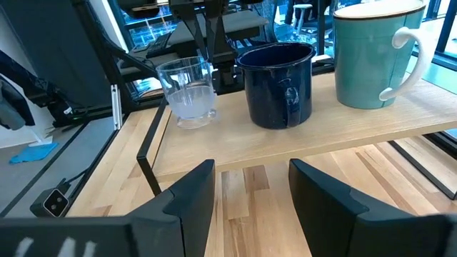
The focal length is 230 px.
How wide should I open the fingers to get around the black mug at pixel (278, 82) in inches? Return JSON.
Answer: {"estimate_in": 3.3}
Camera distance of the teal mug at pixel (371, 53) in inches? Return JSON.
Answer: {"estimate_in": 10.5}
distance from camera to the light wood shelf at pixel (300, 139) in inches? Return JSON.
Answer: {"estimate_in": 11.3}
